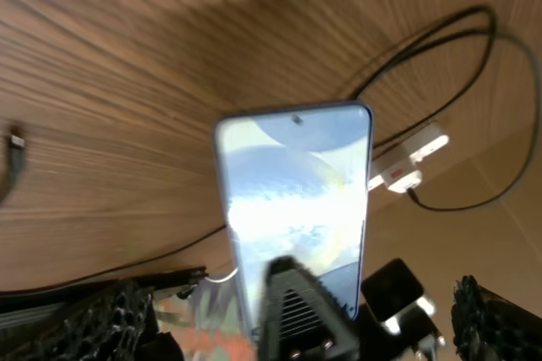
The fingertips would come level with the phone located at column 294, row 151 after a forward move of seven centimetres.
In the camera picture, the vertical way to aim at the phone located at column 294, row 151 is up.
